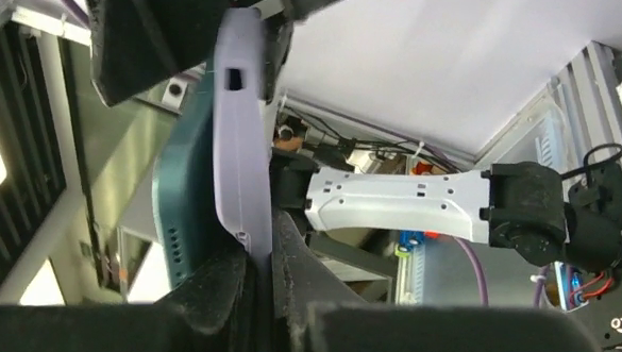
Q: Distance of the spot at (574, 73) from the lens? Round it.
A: Around 2 ft.
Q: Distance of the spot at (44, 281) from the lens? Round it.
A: Around 13 ft.
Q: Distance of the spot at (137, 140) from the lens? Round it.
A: Around 12 ft.
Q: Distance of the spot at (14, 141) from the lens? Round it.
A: Around 10 ft.
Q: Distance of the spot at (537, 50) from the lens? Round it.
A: Around 2 ft.
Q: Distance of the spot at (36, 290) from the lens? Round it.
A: Around 12 ft.
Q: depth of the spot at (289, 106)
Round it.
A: Around 3 ft.
